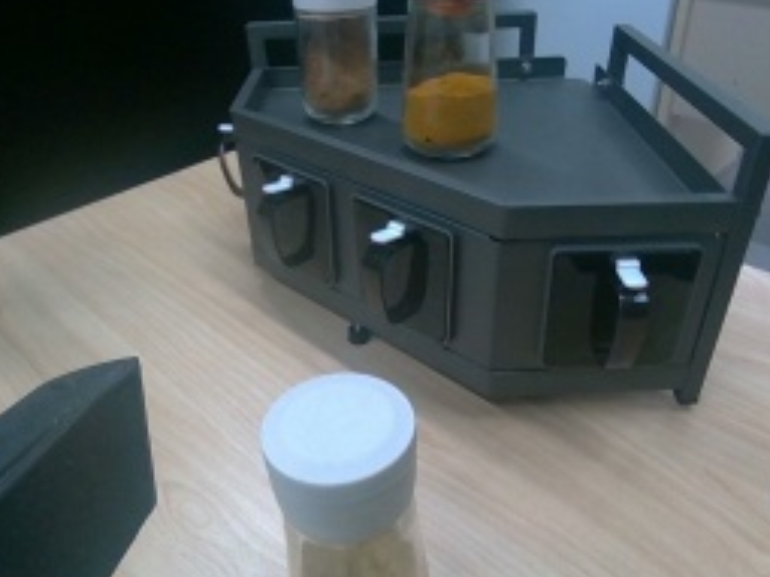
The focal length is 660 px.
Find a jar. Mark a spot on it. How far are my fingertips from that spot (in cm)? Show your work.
Where the fingertips would meet: at (455, 375), depth: about 11.2 cm
Jar: at (339, 421), depth: about 25.9 cm
Ahead = object depth - fingertip depth = 25.9 - 11.2 = 14.7 cm
Right of the fingertips: about -3.4 cm
Down from the fingertips: about 2.7 cm
Straight-line distance = sqrt(ahead^2 + right^2 + down^2) = sqrt(14.7^2 + (-3.4)^2 + 2.7^2) = 15.3 cm
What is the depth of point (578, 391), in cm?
44.2
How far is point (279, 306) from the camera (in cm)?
57.8
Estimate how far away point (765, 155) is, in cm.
34.3
